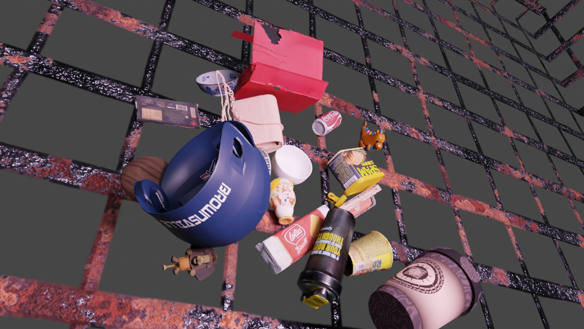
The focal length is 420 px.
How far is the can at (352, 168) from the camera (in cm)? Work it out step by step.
Edge pixels: (342, 149), (368, 188)
Actual size across the view ≈ 12.9 cm
Apparent size = √((368 − 342)² + (188 − 149)²) = 47 px
Distance from the camera = focal length × actual size ÷ apparent size = 420 × 12.9 ÷ 47 = 115.3 cm
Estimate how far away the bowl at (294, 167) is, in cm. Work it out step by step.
Edge pixels: (271, 165), (312, 165)
Actual size across the view ≈ 10.3 cm
Apparent size = 312 − 271 = 41 px
Distance from the camera = focal length × actual size ÷ apparent size = 420 × 10.3 ÷ 41 = 105.5 cm
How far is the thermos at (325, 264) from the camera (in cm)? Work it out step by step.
Edge pixels: (338, 208), (313, 308)
Actual size across the view ≈ 22.6 cm
Apparent size = √((338 − 313)² + (308 − 208)²) = 103 px
Distance from the camera = focal length × actual size ÷ apparent size = 420 × 22.6 ÷ 103 = 92.2 cm
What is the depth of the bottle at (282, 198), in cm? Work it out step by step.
Edge pixels: (283, 178), (281, 224)
Actual size across the view ≈ 11.1 cm
Apparent size = √((283 − 281)² + (224 − 178)²) = 46 px
Distance from the camera = focal length × actual size ÷ apparent size = 420 × 11.1 ÷ 46 = 101.3 cm
